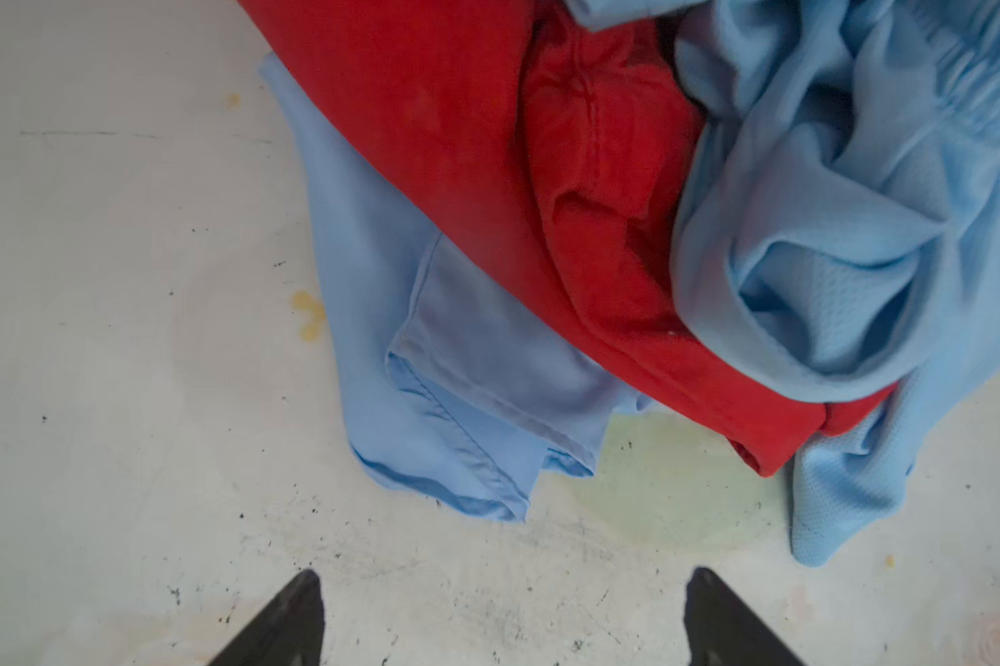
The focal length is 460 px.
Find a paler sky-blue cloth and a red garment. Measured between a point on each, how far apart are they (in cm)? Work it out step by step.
Paler sky-blue cloth: pixel (476, 401), depth ≈ 14.7 cm
Red garment: pixel (398, 29), depth ≈ 10.4 cm
Difference in the image plane ≈ 8.6 cm
Depth difference = 14.7 − 10.4 = 4.3 cm
Distance = √(difference in the image plane² + depth difference²) = √(8.6² + 4.3²) = 9.6 cm
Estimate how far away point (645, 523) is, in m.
0.20
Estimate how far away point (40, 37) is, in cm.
15.8
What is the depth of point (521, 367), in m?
0.16
